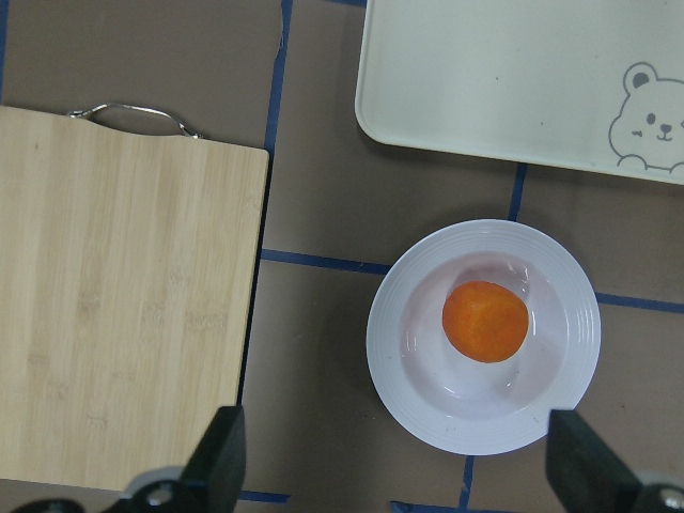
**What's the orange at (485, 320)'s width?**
0.073m

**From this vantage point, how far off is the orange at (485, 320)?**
0.418m

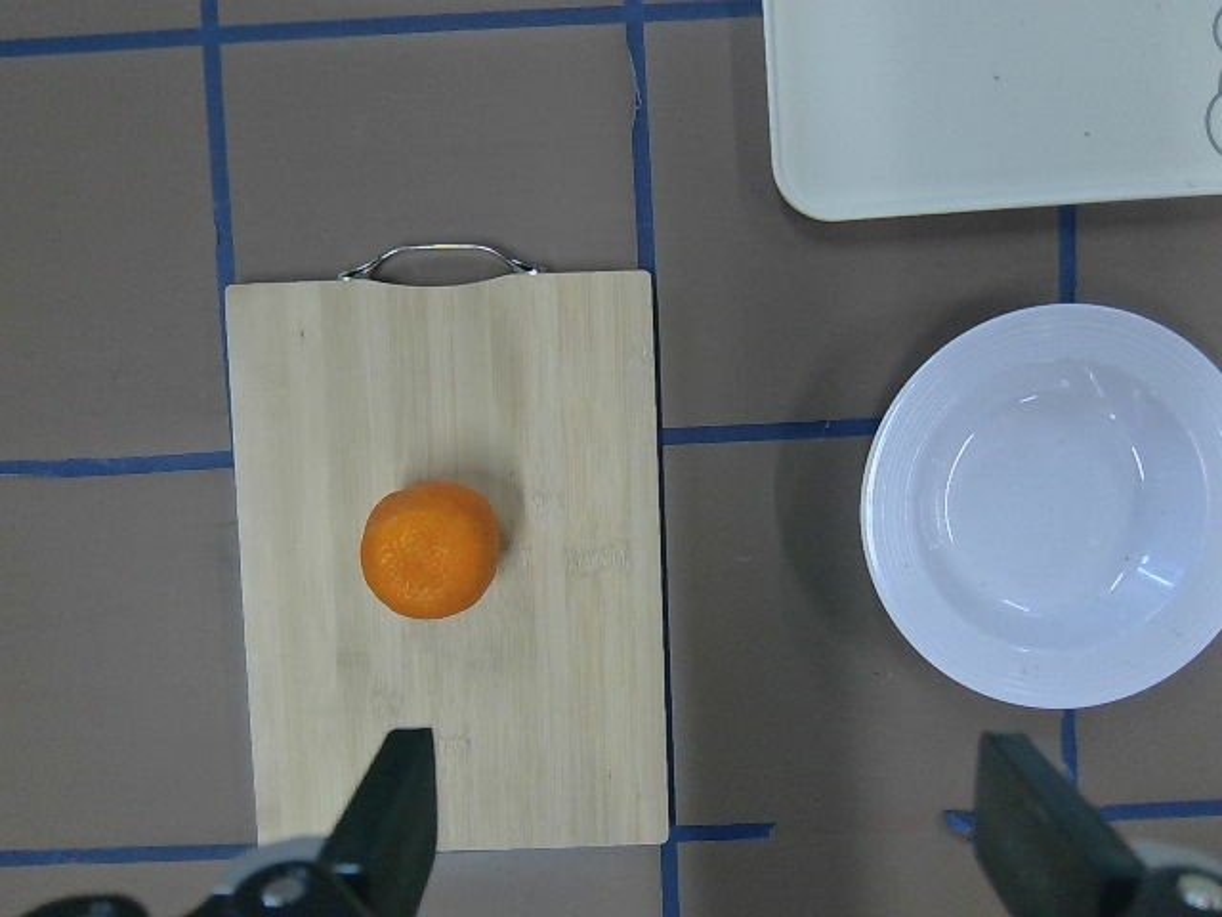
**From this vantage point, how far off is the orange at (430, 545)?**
0.452m

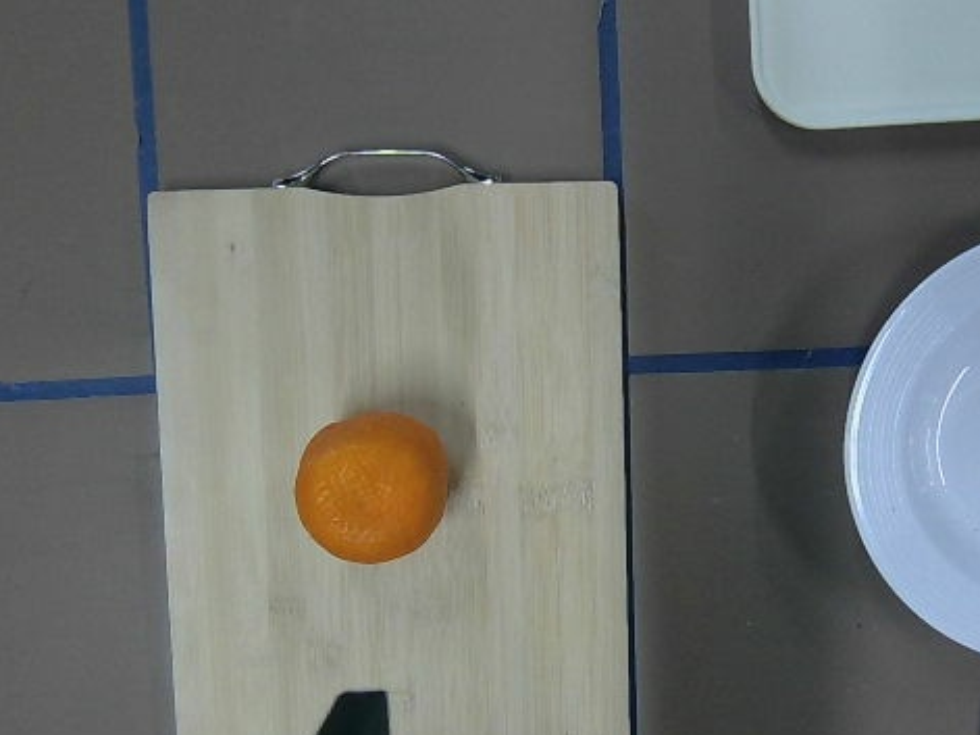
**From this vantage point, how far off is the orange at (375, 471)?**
0.449m

